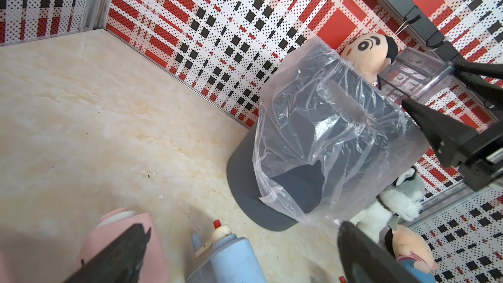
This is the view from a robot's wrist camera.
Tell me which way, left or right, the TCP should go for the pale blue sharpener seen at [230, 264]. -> Left, no doubt.
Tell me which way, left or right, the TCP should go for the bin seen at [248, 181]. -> Right, no doubt.
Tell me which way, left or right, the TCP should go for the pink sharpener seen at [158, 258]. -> Left, no doubt.
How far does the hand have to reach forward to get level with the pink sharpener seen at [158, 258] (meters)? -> Something like 0.045 meters.
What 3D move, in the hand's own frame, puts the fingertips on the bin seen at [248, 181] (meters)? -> The fingertips will meet the bin seen at [248, 181] after a gripper-frame move of 0.014 meters to the right, 0.161 meters down and 0.207 meters forward.
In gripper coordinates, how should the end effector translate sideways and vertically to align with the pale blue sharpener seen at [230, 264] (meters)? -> You'd move 0.011 meters to the left and 0.135 meters down.
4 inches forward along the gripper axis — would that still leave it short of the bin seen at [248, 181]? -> yes
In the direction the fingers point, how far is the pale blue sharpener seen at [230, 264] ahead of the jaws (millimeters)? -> 62 millimeters or so.
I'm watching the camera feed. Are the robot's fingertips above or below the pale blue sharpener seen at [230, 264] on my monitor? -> The robot's fingertips appear above the pale blue sharpener seen at [230, 264] in the image.
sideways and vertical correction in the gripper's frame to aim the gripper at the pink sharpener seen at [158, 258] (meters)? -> Aligning the claw with the pink sharpener seen at [158, 258] in the gripper frame takes 0.074 meters to the left and 0.096 meters down.
